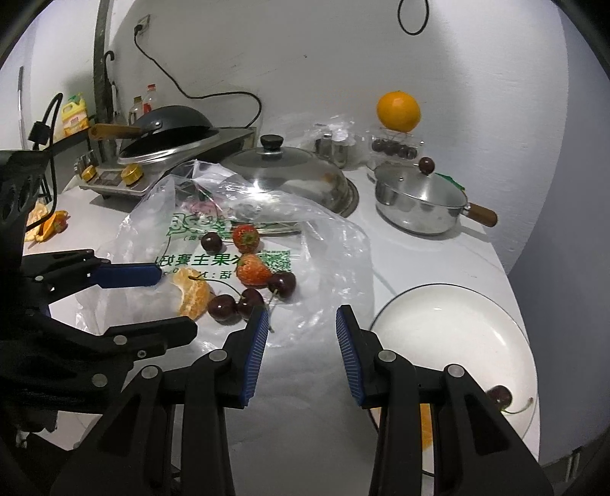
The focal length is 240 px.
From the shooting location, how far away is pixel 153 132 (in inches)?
17.19

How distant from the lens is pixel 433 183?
357mm

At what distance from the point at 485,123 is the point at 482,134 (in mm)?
34

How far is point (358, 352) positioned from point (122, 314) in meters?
0.246

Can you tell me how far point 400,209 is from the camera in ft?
1.046

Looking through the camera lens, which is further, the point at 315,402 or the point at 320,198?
the point at 320,198

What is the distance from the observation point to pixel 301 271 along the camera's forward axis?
25.6cm

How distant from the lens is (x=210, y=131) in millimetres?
551

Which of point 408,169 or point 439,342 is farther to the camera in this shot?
point 408,169

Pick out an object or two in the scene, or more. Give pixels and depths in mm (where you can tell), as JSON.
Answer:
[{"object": "wok", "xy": [172, 122], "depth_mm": 463}, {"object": "orange segment", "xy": [426, 427]}, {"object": "white plate", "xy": [450, 324], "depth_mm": 195}]

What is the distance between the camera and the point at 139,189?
300mm

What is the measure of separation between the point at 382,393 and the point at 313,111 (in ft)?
2.165

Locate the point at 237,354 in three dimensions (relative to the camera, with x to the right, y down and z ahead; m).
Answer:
(-0.024, 0.039, 0.080)

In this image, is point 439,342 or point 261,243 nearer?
point 439,342

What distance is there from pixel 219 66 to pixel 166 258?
657 millimetres

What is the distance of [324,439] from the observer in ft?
0.417

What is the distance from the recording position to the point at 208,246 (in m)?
0.272

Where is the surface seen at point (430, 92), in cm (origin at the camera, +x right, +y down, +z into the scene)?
(32.5, -39.7, 43.0)
